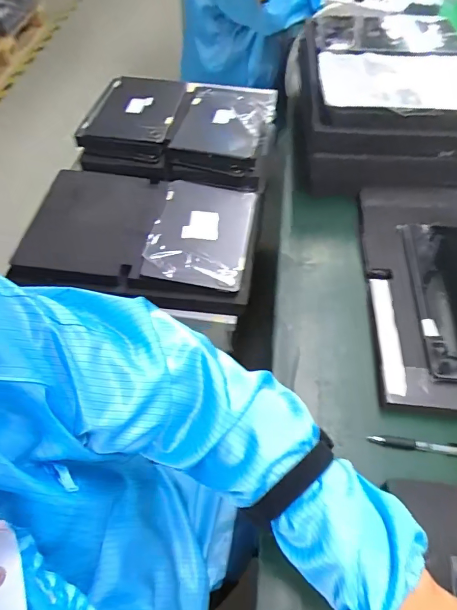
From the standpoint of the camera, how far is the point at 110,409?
290 mm

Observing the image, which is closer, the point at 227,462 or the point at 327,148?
the point at 227,462

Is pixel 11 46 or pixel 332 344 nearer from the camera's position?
pixel 332 344

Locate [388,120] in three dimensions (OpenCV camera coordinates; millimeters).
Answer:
(243, -280, 621)

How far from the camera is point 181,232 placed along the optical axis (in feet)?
2.419

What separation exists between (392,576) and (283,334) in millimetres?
307

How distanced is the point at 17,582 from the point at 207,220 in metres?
0.619

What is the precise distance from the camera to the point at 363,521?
0.317 m

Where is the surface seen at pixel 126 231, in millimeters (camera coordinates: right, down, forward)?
(-187, -134, 753)

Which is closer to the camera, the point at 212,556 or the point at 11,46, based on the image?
the point at 212,556

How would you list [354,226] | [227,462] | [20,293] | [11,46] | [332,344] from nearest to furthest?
[20,293], [227,462], [332,344], [354,226], [11,46]

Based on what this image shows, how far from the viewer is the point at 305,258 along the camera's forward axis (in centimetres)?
63.4

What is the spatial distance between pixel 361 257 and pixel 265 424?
1.203 ft

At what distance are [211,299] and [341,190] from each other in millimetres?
291

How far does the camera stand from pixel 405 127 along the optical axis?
62.3cm

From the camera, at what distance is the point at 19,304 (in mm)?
266

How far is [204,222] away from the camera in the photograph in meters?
0.750

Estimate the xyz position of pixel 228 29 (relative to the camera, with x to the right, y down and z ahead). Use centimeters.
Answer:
(0.1, -80.2, 120.2)

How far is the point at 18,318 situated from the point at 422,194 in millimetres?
640

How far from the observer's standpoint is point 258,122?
88.4cm

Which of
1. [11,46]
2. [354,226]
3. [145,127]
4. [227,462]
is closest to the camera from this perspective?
[227,462]

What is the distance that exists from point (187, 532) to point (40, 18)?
101.92 inches

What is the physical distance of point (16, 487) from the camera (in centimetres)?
22.7
